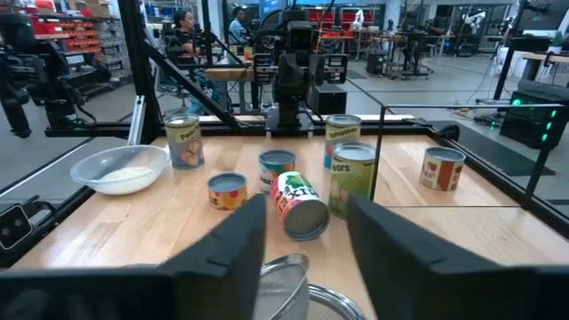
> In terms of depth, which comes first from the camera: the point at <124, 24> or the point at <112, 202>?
The point at <112, 202>
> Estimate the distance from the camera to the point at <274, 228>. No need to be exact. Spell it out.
Forty-one centimetres
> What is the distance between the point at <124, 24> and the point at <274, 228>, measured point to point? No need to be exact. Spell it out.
Fifty-eight centimetres
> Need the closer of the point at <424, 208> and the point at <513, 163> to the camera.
The point at <424, 208>
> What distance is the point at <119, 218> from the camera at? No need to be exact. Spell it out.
Forty-three centimetres
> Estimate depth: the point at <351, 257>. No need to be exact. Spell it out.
Thirty-six centimetres
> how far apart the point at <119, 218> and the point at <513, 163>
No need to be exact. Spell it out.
Three hundred one centimetres
